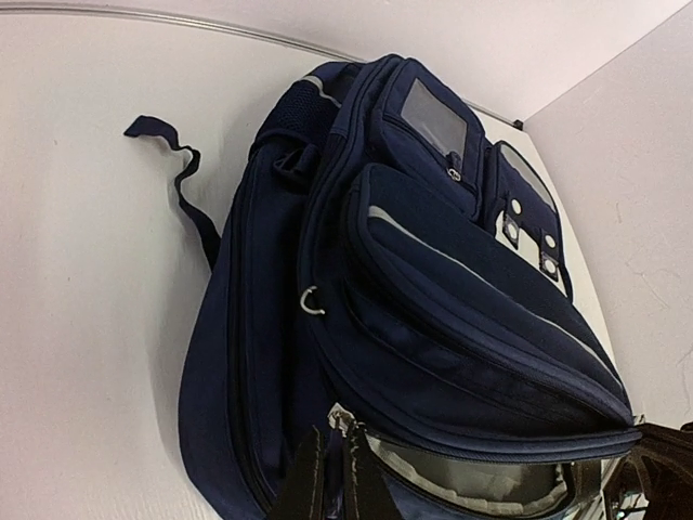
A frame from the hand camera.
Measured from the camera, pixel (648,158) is 0.562 m away.
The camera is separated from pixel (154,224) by 0.242 m.
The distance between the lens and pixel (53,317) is 0.181 m.
